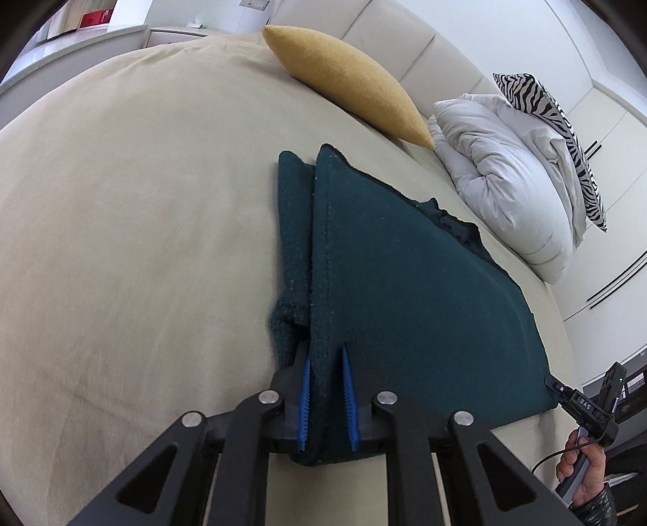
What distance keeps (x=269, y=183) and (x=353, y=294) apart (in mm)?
106

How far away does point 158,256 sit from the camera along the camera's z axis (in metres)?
0.109

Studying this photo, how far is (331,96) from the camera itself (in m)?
0.434

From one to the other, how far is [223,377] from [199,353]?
0.58 inches

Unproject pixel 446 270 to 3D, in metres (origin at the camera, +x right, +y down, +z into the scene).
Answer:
(0.117, 0.006, 0.223)

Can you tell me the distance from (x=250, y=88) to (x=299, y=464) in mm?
412

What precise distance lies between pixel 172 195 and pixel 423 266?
196mm

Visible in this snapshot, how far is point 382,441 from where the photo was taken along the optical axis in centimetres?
6.1

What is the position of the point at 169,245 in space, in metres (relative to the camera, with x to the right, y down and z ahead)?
(-0.080, -0.011, 0.116)

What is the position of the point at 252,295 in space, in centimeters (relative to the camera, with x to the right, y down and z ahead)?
(-3.6, 1.6, 12.6)

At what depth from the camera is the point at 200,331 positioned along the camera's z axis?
0.332 feet

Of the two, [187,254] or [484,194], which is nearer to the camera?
[187,254]

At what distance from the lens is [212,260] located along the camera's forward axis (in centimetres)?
12.5

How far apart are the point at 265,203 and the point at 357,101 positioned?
1.273ft

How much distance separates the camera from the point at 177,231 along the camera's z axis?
0.123 metres

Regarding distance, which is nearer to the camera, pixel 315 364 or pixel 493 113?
pixel 315 364

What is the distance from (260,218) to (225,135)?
10.4 centimetres

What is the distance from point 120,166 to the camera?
0.122 metres

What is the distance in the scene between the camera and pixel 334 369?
0.356ft

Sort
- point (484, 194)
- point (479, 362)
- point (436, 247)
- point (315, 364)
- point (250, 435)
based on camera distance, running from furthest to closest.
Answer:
point (484, 194), point (436, 247), point (479, 362), point (315, 364), point (250, 435)

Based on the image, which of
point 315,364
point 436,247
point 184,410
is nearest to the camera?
point 184,410

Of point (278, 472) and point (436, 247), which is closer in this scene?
point (278, 472)

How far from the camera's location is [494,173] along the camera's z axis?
478 millimetres
